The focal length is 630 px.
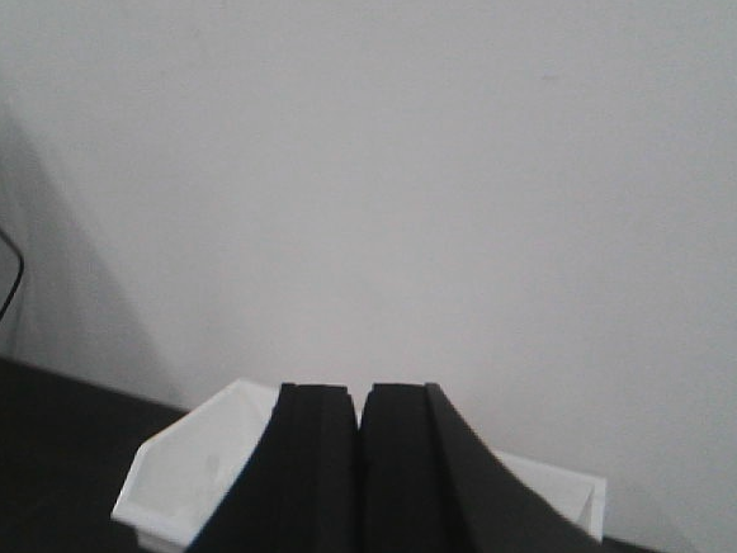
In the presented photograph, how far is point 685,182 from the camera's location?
2.078 feet

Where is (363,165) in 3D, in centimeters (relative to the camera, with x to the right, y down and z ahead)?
(-0.6, -13.6, 76.4)

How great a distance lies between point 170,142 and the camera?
0.872 metres

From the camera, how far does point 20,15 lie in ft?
2.992

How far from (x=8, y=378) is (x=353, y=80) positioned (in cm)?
78.0

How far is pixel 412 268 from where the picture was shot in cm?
77.4

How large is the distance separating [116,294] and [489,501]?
100.1 cm

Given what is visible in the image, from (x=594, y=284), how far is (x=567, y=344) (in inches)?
3.03

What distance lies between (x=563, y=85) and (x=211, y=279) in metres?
0.539

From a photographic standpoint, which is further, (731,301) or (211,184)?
(211,184)

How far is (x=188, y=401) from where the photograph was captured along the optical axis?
3.274 ft

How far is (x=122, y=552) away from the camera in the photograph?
27.17 inches

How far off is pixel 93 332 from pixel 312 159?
51.7cm

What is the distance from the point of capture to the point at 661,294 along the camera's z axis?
0.669m

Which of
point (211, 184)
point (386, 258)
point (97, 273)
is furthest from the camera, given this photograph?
point (97, 273)

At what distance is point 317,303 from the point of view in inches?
33.26

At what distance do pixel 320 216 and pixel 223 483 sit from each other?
0.353m

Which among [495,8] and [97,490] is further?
[97,490]

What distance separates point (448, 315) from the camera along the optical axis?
77.2 cm

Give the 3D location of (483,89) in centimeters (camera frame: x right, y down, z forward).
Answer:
(12.6, -20.4, 68.5)

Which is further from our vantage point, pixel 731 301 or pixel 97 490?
pixel 97 490

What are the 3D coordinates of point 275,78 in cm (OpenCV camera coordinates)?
(-11.5, -24.8, 78.1)

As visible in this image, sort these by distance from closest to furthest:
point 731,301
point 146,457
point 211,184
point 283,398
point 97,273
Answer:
point 283,398 < point 731,301 < point 146,457 < point 211,184 < point 97,273
